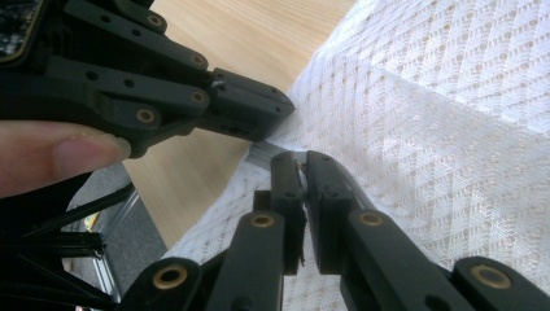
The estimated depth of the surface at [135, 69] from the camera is 4.1 in.
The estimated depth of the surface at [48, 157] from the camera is 2.8 in.
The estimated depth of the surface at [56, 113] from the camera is 2.8 in.
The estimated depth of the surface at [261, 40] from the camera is 6.8 in.
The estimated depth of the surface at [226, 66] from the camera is 7.2 in.
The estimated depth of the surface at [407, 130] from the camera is 4.4 in.
